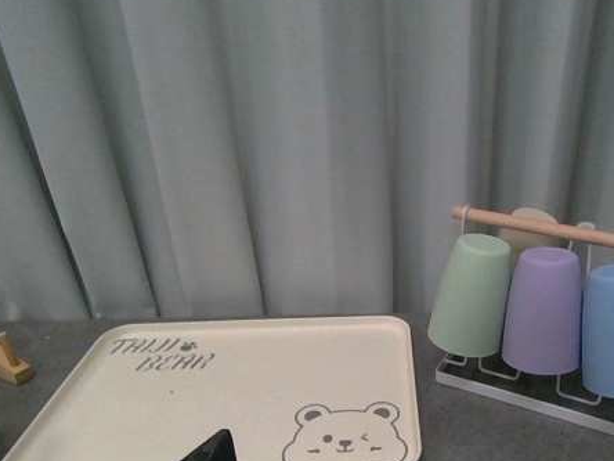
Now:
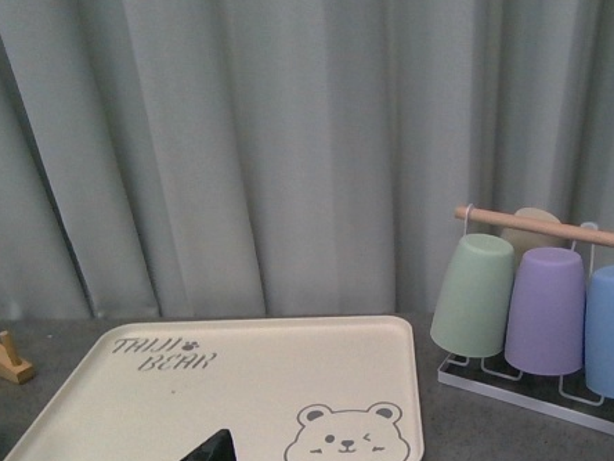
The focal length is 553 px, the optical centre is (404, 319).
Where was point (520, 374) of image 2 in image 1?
[518, 374]
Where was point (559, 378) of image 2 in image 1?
[556, 378]
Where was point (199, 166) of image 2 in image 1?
[197, 167]
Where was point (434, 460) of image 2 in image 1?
[432, 459]
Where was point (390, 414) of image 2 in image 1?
[388, 414]
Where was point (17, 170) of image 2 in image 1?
[15, 172]
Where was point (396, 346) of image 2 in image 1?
[393, 346]
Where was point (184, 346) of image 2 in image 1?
[182, 347]
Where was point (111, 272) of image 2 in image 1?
[109, 272]
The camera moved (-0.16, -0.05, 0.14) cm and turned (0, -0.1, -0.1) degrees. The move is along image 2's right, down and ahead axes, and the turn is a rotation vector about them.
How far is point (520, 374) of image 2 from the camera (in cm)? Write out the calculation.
Same point in image 1: (518, 374)
Lens distortion: small
Without the rotation = (518, 374) rotated by (0, 0.1, 0.1) degrees = (519, 374)
Parallax in x = 519 − 520 = -1 px, too small to triangulate
Depth by eye ≈ 59.1 cm
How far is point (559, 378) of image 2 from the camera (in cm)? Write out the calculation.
Same point in image 1: (556, 378)
Lens distortion: small
Without the rotation = (556, 378) rotated by (0, 0.1, 0.1) degrees = (557, 378)
Parallax in x = 557 − 559 = -2 px, too small to triangulate
Depth by eye ≈ 59.1 cm
